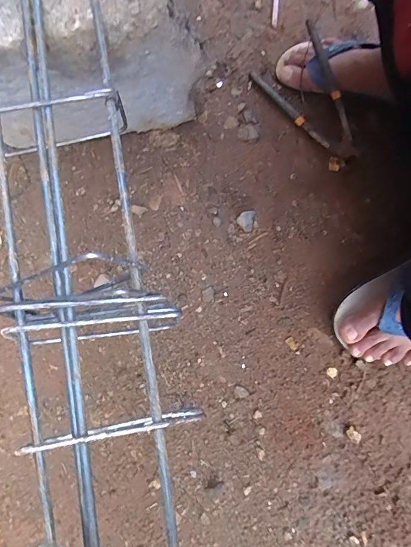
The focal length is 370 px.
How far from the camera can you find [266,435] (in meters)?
0.474

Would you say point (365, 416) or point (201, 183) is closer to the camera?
point (365, 416)

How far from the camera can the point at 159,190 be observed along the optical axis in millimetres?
563

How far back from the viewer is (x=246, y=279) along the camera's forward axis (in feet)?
1.741

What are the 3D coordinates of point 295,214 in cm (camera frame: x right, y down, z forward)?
(13.4, -8.8, 55.2)

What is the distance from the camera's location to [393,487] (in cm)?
45.7

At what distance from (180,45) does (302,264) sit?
0.318m

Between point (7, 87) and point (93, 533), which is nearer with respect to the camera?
point (93, 533)

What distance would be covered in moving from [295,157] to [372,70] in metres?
0.156

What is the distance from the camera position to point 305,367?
49.6 cm

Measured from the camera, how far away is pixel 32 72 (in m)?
0.360

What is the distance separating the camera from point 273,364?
49.8 cm

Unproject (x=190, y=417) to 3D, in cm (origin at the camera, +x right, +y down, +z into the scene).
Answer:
(-1.2, 11.5, 29.7)

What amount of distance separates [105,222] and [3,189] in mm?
206

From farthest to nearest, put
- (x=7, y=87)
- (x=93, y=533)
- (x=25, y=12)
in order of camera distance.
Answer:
(x=7, y=87), (x=25, y=12), (x=93, y=533)

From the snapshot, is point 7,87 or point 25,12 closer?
point 25,12

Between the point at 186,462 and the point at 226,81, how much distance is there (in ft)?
1.865

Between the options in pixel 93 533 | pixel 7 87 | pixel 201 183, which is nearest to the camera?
pixel 93 533

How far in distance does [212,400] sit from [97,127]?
42.2 centimetres

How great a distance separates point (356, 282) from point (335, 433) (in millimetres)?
202

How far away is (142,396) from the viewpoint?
1.619 ft

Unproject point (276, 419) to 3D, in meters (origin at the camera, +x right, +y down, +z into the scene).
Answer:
(0.091, 0.188, 0.478)

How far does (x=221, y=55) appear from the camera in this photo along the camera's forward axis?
605mm
